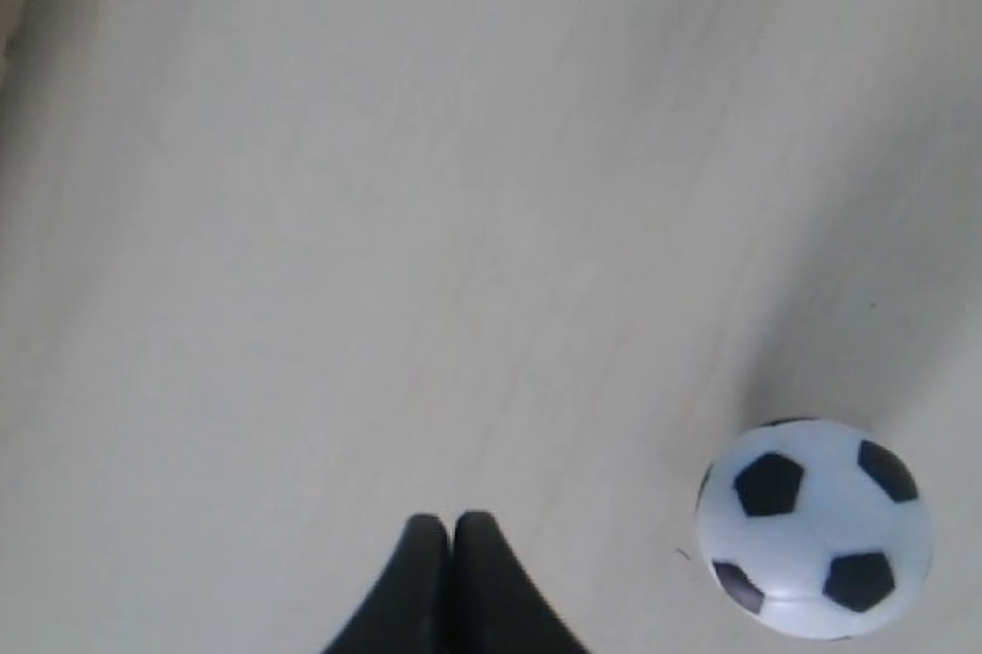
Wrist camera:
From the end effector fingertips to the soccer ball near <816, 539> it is 5.3 centimeters.
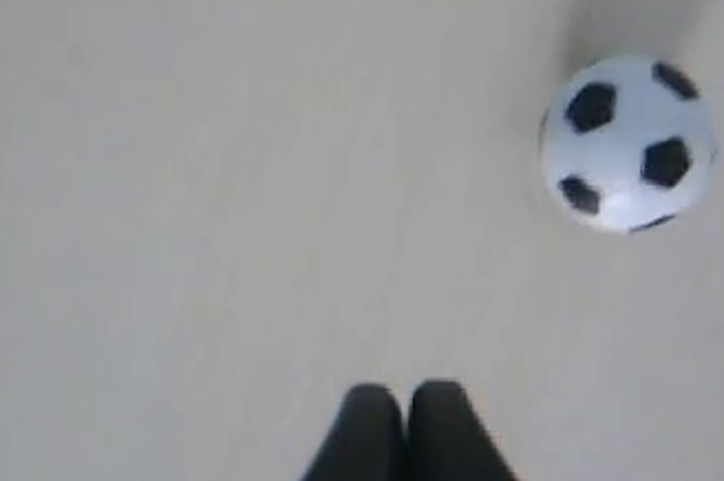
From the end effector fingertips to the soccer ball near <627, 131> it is 10.5 centimeters.
